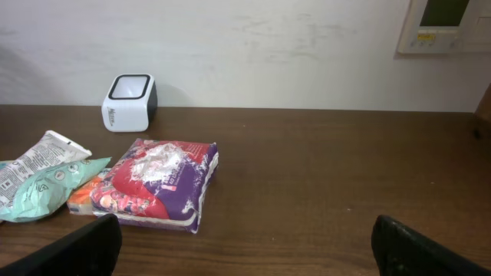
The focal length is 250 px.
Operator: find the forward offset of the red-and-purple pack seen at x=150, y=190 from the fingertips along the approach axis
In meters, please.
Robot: It's 0.153 meters.
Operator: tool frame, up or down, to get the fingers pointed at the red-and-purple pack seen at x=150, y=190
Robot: Move down.
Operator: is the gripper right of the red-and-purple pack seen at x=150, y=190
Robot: yes
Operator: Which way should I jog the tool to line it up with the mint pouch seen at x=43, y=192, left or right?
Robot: The answer is left.
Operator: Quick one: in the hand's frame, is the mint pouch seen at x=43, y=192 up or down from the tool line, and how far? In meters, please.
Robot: The gripper should go 0.109 meters down.
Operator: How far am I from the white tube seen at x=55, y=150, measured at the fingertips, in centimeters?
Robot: Estimated at 40.5 centimeters.
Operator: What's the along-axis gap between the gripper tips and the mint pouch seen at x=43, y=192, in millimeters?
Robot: Roughly 162 millimeters ahead of the tips.
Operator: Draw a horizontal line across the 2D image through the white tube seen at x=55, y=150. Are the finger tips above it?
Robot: No.
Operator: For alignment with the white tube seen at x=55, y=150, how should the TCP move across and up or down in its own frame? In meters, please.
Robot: Move the gripper 0.291 meters left and 0.105 meters down.
